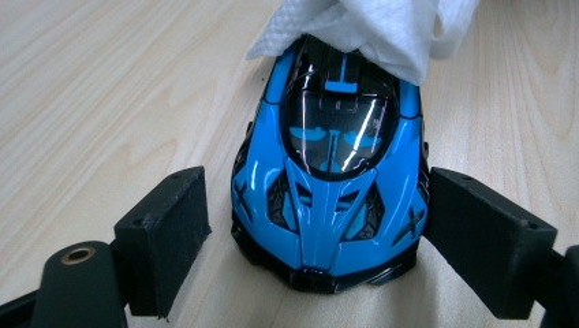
Q: Please estimate how far the crumpled white wipe at (381, 26) lies from the toy car at (332, 170).
A: 4.5 centimeters.
Q: Do you think the spot at pixel (571, 115) or the crumpled white wipe at (381, 26) is closer to the camera?
A: The crumpled white wipe at (381, 26).
Q: Camera-to-spot at pixel (340, 183) range?
A: 8.7 centimeters.
Q: What's the depth of the spot at pixel (365, 198) in this frame?
A: 8.6 centimeters.
